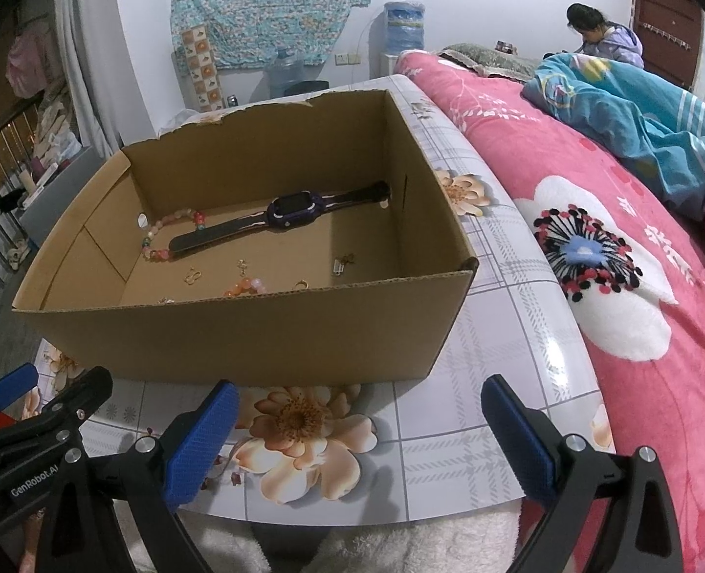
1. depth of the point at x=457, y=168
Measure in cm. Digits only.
30.5
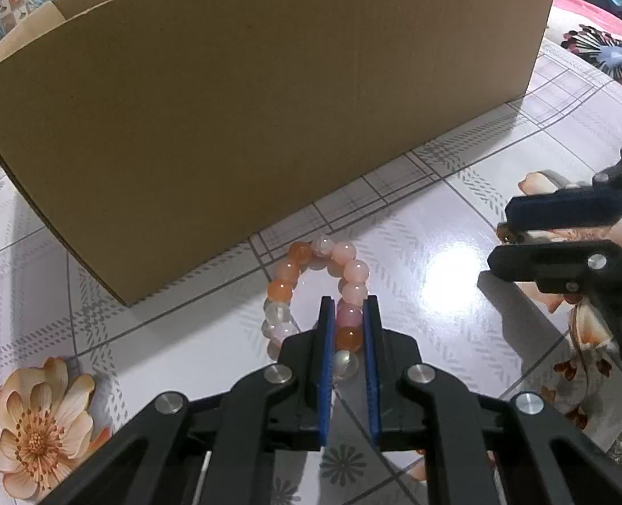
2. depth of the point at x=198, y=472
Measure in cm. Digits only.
6.4
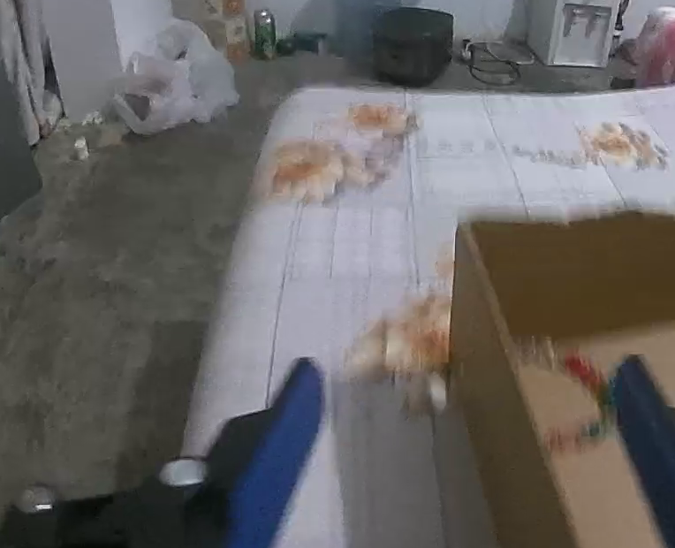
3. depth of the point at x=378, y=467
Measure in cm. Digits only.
28.1
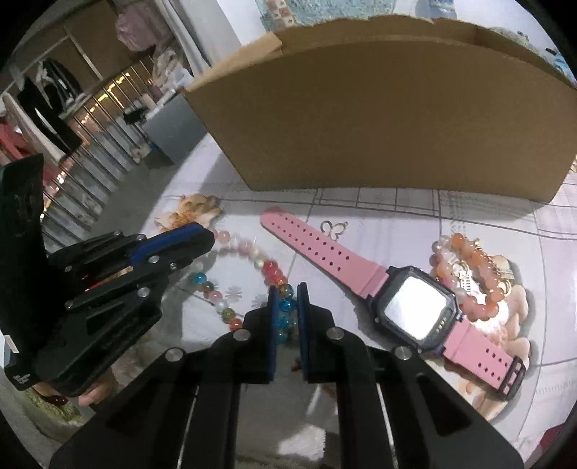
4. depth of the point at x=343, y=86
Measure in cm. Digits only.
8.7
